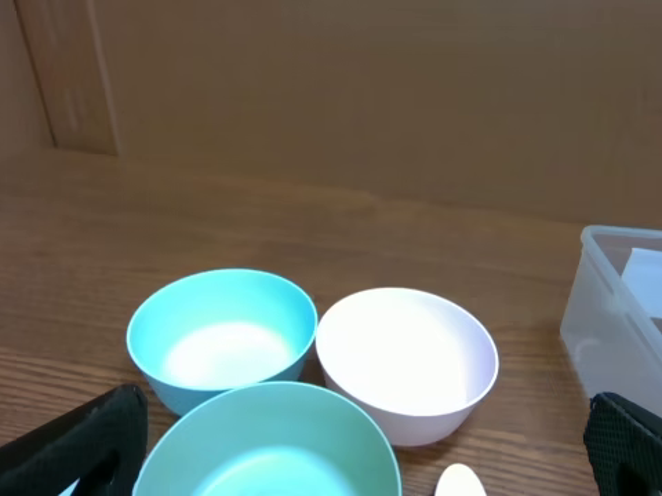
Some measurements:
To tow the blue bowl at (224, 325) closer to the centre of the photo, which side of it should the rope be tied to, left or right?
right

Does the blue bowl at (224, 325) fall inside the right half of the frame?
no

